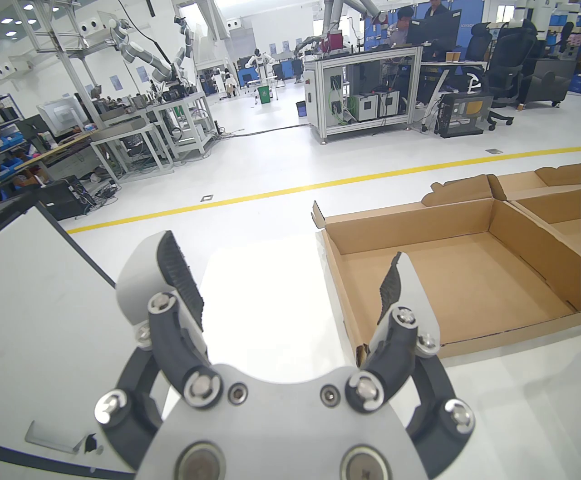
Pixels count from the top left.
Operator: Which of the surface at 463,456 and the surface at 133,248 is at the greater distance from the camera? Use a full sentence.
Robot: Of the surface at 463,456 and the surface at 133,248, the more distant from the viewpoint is the surface at 133,248.
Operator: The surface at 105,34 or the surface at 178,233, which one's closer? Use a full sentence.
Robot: Of the surface at 178,233 and the surface at 105,34, the camera is closer to the surface at 178,233.
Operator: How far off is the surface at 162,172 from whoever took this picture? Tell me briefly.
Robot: The depth of the surface at 162,172 is 3.14 metres.
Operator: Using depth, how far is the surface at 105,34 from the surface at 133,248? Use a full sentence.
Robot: Going straight from the surface at 105,34 to the surface at 133,248 covers 3.55 metres.
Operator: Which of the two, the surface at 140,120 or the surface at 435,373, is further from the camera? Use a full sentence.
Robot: For the surface at 140,120 versus the surface at 435,373, the deeper object is the surface at 140,120.
